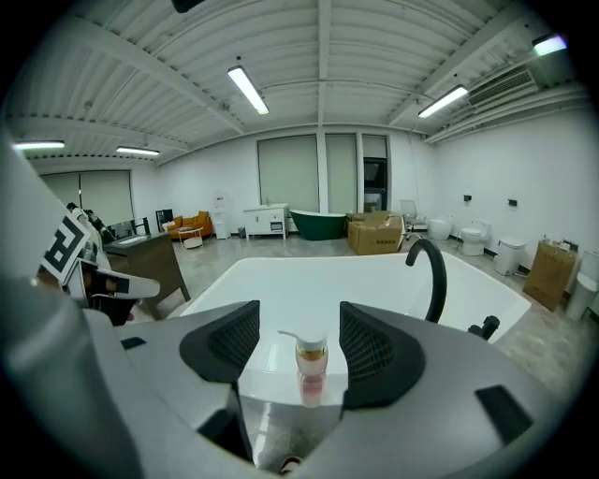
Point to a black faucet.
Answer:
(438,278)

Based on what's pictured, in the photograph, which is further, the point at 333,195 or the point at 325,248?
the point at 333,195

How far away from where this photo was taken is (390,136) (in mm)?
2764

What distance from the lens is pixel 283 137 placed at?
3.106 m

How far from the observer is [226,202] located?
11.906ft

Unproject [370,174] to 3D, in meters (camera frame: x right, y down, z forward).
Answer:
(1.804, -1.652, 3.257)

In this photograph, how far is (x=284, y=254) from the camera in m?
2.364

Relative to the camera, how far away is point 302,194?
11.495 feet

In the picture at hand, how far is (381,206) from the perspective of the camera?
137.01 inches

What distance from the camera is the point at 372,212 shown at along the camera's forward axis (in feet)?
8.388

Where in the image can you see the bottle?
(312,370)

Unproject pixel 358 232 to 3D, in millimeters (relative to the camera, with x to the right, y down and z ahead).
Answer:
(903, -92, 2081)

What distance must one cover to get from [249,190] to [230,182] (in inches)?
23.75

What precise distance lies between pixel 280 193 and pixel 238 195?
1157 millimetres

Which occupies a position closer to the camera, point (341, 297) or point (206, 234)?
point (341, 297)

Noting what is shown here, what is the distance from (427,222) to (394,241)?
64.76 inches

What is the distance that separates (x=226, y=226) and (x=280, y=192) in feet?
5.729

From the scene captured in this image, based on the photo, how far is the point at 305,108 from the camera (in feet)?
7.710

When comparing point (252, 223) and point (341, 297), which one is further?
point (252, 223)
